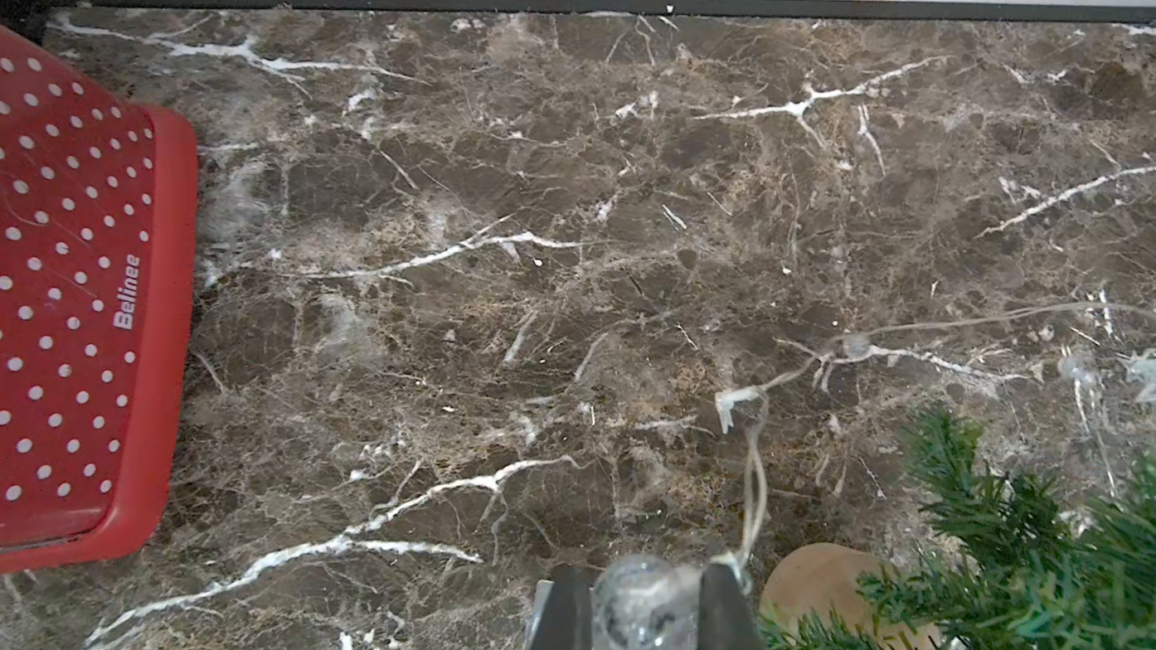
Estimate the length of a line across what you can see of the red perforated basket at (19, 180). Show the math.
Actual size ≈ 27.2 cm
Edge pixels: (23, 39), (23, 567)
Size in the image = 567 - 39 = 528 px
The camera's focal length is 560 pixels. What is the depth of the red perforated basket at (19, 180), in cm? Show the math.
Distance from the camera = focal length × actual size / size in the image = 560 × 27.2 / 528 = 28.8 cm
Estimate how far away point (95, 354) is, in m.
0.310
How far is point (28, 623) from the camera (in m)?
0.327
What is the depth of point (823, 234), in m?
0.484
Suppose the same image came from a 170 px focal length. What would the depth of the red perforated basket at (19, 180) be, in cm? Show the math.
Distance from the camera = focal length × actual size / size in the image = 170 × 27.2 / 528 = 8.8 cm
